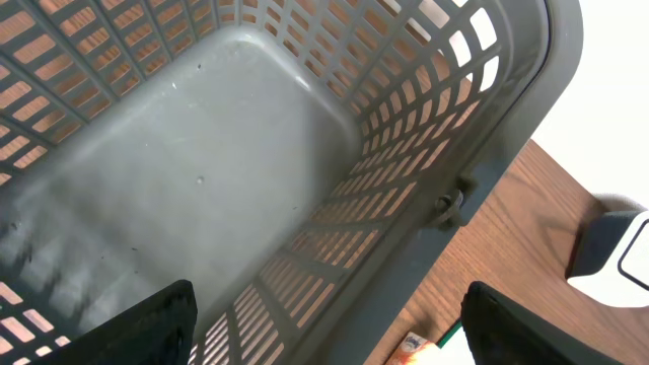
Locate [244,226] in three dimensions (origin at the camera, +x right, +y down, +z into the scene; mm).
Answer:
(-90, 48, 363)

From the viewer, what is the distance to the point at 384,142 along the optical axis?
1.145 ft

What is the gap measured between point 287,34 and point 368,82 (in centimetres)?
11.5

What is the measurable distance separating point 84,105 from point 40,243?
5.38 inches

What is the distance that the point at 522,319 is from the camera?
70mm

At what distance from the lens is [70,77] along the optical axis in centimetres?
27.6

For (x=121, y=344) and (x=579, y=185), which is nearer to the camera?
(x=121, y=344)

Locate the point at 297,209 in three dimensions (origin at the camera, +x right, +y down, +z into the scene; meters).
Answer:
(-0.034, 0.030, 0.381)

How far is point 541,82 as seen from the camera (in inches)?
6.44

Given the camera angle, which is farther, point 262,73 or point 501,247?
point 501,247

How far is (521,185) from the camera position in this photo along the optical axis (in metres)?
0.491

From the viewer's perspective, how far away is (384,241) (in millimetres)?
140

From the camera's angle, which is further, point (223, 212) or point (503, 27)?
point (223, 212)

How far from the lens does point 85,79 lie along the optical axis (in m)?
0.288

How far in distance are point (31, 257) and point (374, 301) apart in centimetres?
34.3

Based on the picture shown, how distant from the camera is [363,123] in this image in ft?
1.333

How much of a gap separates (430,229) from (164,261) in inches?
11.59
